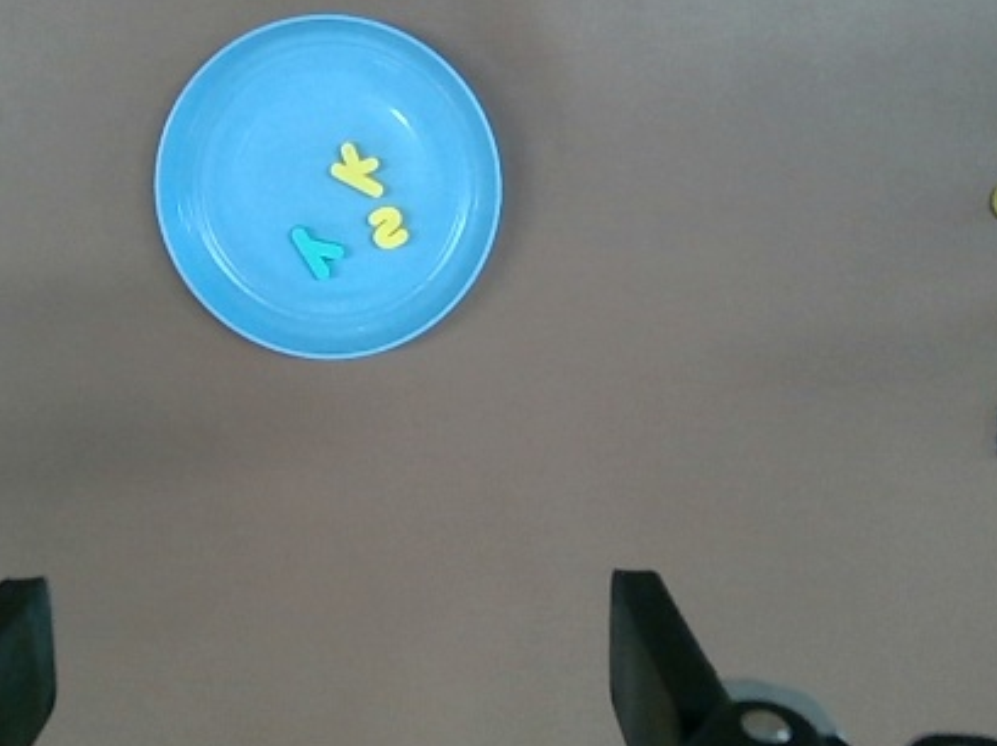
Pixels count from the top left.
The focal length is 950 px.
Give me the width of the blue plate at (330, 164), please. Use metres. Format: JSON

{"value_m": 0.20}

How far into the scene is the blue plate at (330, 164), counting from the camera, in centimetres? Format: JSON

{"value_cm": 56}

